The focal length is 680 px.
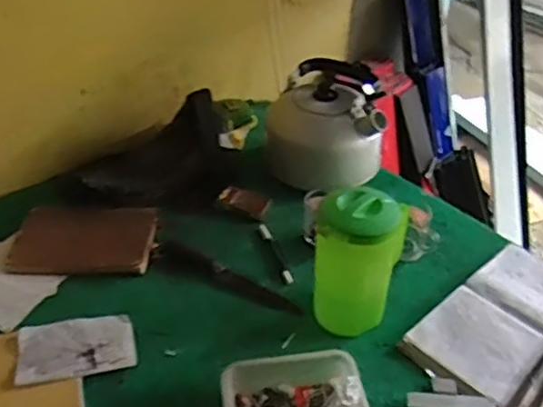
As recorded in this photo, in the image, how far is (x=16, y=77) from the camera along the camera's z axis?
1.202m

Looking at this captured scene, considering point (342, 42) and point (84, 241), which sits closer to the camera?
point (84, 241)

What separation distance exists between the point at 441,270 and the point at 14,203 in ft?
2.432

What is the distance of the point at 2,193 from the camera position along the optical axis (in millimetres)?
1232

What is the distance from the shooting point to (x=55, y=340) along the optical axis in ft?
3.099

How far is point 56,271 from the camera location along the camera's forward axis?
105.9 cm

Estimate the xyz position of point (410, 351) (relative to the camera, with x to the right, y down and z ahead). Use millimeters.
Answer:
(195, 207, 939)

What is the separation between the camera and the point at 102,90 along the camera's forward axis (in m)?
1.249

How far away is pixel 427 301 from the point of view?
1.018m

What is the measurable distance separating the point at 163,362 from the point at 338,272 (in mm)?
266

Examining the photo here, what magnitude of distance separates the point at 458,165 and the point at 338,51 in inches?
16.68

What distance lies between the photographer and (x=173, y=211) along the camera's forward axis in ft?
3.791

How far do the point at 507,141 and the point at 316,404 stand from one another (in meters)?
0.827

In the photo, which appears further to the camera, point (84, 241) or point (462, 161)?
point (462, 161)

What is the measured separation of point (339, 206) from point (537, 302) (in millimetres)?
368

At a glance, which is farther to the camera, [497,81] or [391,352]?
[497,81]

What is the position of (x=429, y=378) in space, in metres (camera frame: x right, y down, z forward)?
(0.216, 0.239, 0.912)

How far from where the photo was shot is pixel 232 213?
118.2 cm

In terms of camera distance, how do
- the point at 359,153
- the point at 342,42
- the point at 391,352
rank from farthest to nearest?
1. the point at 342,42
2. the point at 359,153
3. the point at 391,352

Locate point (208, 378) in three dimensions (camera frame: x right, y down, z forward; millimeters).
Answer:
(-83, 232, 906)

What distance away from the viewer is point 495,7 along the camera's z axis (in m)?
1.232

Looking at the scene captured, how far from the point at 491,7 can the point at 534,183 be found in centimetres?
123.7

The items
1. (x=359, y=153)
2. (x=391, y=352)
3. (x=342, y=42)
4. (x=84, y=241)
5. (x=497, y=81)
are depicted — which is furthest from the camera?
(x=342, y=42)
